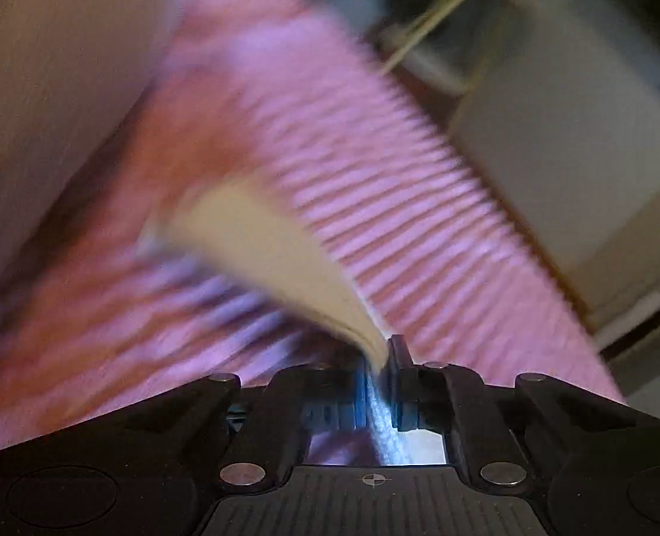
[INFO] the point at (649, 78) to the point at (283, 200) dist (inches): 62
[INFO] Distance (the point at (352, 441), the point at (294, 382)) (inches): 3
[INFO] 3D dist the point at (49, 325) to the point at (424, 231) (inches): 9
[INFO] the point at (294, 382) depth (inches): 4
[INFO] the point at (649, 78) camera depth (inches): 46
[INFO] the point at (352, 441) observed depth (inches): 7
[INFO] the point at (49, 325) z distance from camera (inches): 5
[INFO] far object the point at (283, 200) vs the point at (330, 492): point at (283, 200)
